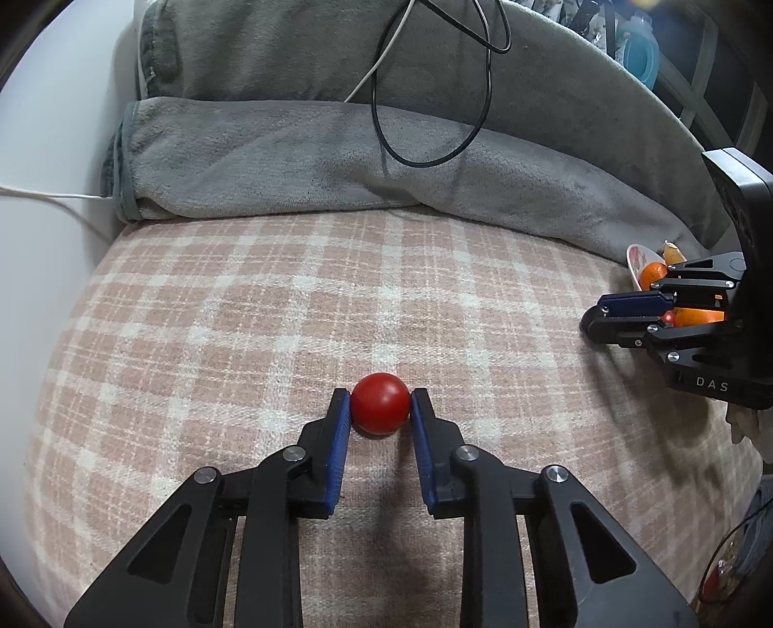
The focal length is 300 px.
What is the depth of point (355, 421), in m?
0.117
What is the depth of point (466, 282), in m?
0.183
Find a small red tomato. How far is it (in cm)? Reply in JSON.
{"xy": [379, 404], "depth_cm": 11.3}
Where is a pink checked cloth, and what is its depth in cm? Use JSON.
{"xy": [271, 309], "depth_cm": 14.9}
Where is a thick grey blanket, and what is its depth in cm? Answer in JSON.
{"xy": [309, 160], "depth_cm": 18.2}
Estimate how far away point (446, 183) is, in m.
0.199
